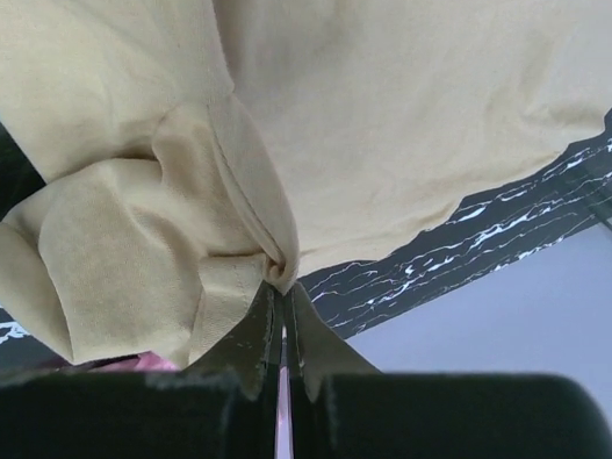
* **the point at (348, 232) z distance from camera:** 33.5 cm
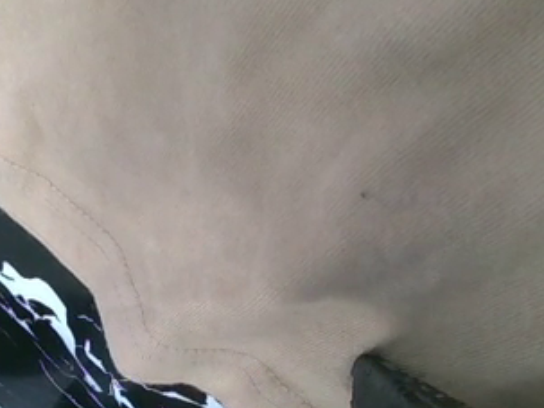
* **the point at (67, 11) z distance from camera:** 14.5 cm
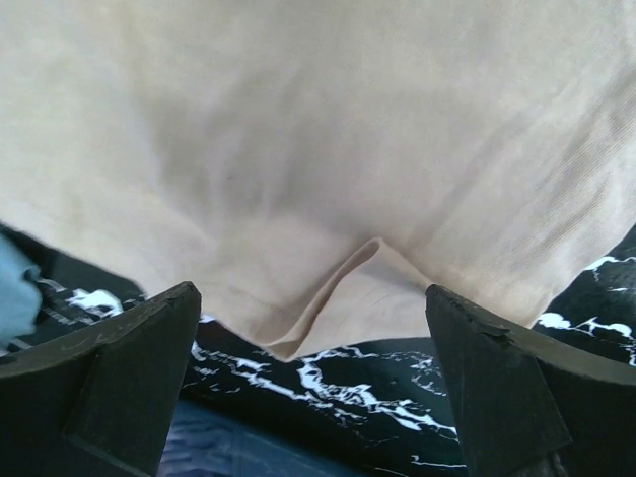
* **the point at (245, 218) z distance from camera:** 17.4 cm
